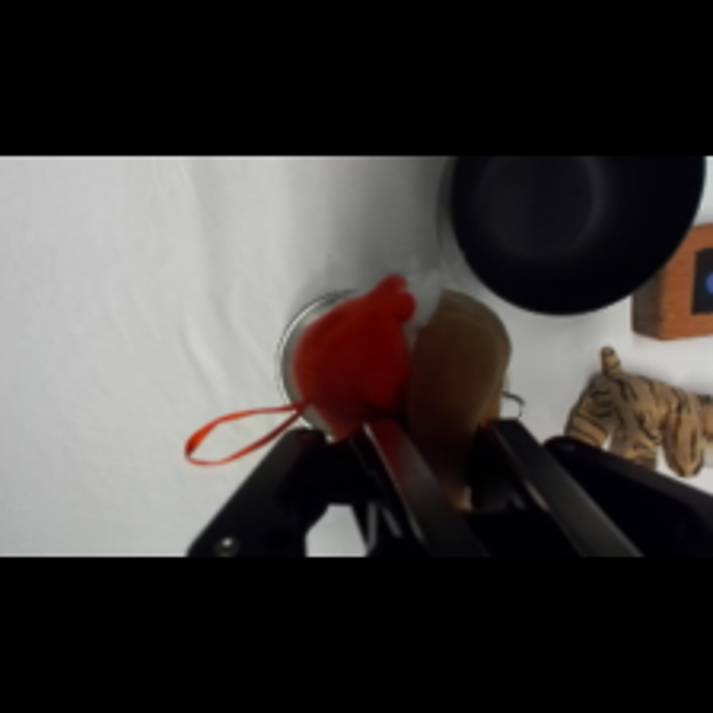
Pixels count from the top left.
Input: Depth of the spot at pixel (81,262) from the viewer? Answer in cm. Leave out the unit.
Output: 35.7
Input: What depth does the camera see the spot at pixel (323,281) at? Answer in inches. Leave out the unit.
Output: 13.9
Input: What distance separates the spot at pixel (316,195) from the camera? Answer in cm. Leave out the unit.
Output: 33.6
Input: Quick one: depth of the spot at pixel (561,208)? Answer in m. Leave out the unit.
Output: 0.328
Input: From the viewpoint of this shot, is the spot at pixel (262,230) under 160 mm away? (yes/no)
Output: No.
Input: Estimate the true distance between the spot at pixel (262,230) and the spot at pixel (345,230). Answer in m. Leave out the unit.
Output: 0.074
